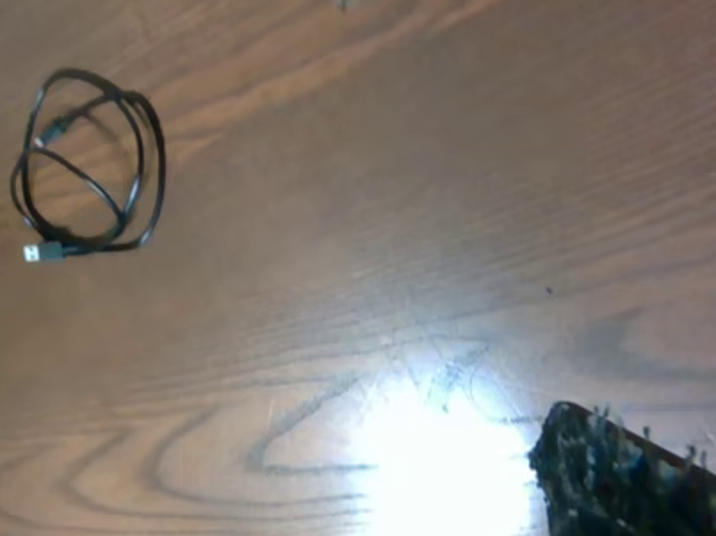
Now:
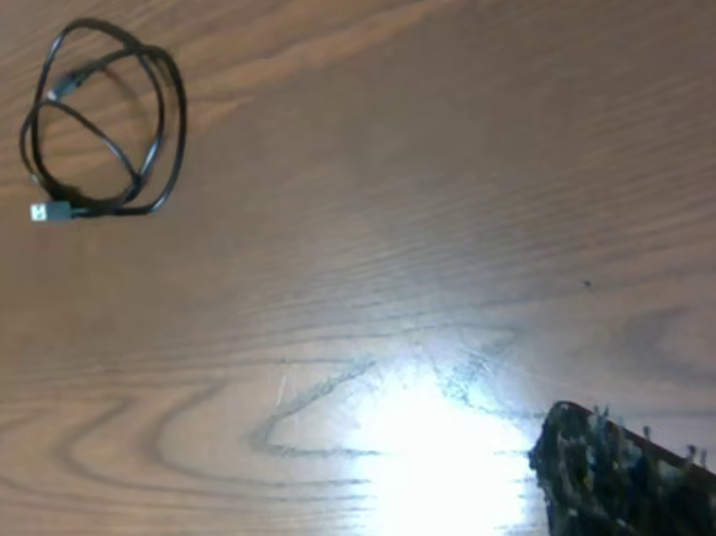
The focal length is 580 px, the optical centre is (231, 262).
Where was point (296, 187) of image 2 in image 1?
[271, 216]
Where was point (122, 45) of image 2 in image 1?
[101, 92]
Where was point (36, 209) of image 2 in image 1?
[29, 250]
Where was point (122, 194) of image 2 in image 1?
[109, 232]
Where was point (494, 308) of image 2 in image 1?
[464, 320]
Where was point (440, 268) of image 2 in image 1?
[411, 283]
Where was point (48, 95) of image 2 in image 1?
[36, 142]
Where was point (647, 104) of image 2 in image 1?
[587, 119]
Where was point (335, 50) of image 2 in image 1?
[298, 86]
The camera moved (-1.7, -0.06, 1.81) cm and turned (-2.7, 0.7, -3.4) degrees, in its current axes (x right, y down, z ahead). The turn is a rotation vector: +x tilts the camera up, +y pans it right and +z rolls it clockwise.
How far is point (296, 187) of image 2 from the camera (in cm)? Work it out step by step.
Same point in image 1: (271, 216)
Lens distortion: small
Without the rotation = (271, 216) rotated by (2.7, -0.7, 3.4) degrees = (268, 191)
Shift in x = 268 − 296 = -28 px
Pixels from centre = 268 − 231 = 37 px
Depth = (focal length × move right − pixels from centre × move ahead) / shift = (580 × (-1.7) − 37 × 1.81) / (-28) = (-986 − 66.97) / (-28) = -1052.97 / (-28) = 37.6 cm
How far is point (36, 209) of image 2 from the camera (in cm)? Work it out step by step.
Same point in image 1: (29, 250)
Lens distortion: small
Without the rotation = (29, 250) rotated by (2.7, -0.7, 3.4) degrees = (22, 210)
Shift in x = 22 − 36 = -14 px
Pixels from centre = 22 − 231 = -209 px
Depth = (focal length × move right − pixels from centre × move ahead) / shift = (580 × (-1.7) − (-209) × 1.81) / (-14) = (-986 − (-378.29)) / (-14) = -607.71 / (-14) = 43.4 cm
